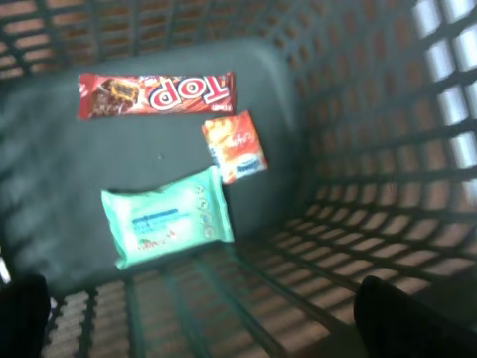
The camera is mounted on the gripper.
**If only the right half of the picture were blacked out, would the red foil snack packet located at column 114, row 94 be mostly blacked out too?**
no

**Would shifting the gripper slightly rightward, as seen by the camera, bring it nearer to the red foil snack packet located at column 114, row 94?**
no

